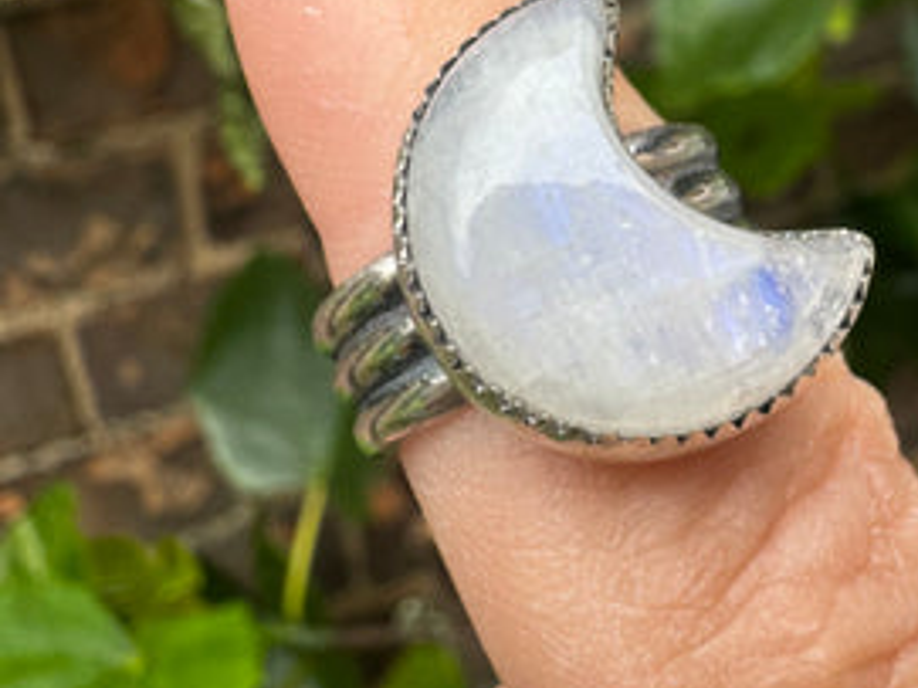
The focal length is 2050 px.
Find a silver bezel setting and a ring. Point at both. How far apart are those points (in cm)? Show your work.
Silver bezel setting: pixel (472, 371), depth ≈ 9.0 cm
Ring: pixel (574, 259), depth ≈ 9.0 cm
Difference in the image plane ≈ 0.7 cm
Depth difference = 9.0 − 9.0 = 0.0 cm
Total distance = √(difference in the image plane² + depth difference²) = √(0.7² + 0.0²) = 0.7 cm
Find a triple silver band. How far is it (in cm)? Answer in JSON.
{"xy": [398, 337], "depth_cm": 9.5}
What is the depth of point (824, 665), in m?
0.093
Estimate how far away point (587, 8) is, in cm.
9.5
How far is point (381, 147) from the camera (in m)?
0.096
